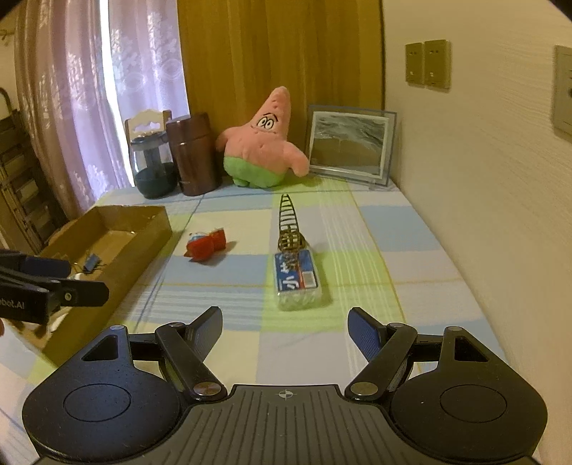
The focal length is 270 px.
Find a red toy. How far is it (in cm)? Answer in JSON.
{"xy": [201, 246], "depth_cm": 39.4}
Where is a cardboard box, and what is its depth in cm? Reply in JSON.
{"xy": [132, 249], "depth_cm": 37.2}
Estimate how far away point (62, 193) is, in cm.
158.6
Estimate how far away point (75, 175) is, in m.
1.494
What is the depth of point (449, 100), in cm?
31.1
